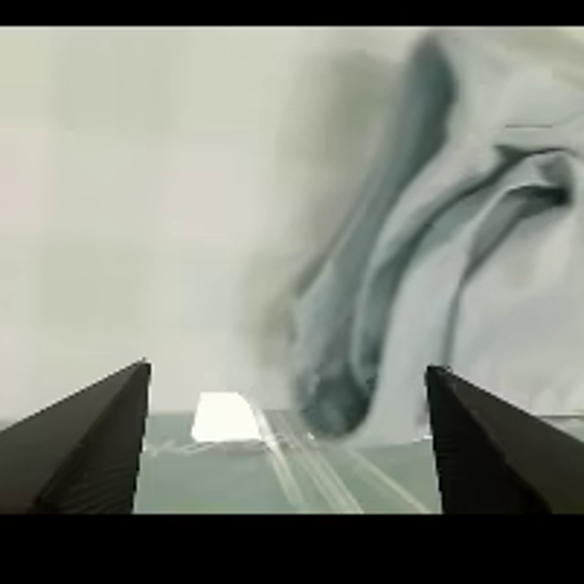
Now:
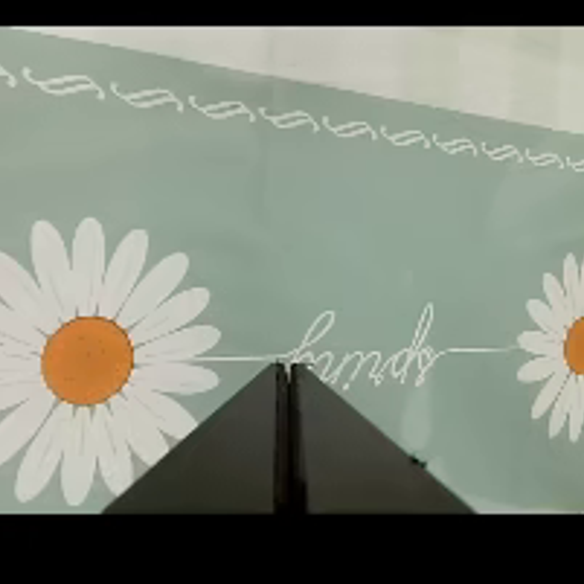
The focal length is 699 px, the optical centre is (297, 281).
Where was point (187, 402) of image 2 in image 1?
out of view
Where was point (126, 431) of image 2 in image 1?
out of view
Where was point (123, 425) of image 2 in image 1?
out of view
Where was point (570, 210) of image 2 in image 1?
out of view
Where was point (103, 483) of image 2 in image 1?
out of view
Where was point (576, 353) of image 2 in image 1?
out of view
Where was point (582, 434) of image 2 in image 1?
out of view
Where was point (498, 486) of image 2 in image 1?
out of view
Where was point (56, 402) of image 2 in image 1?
out of view
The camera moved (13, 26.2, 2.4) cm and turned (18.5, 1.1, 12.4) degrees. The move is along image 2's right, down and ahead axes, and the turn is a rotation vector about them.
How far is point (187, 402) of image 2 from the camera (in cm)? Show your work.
Same point in image 1: out of view, so can't triangulate
Depth by eye ≈ 32.0 cm
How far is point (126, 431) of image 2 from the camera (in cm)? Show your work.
Same point in image 1: out of view, so can't triangulate
Depth by eye ≈ 30.7 cm
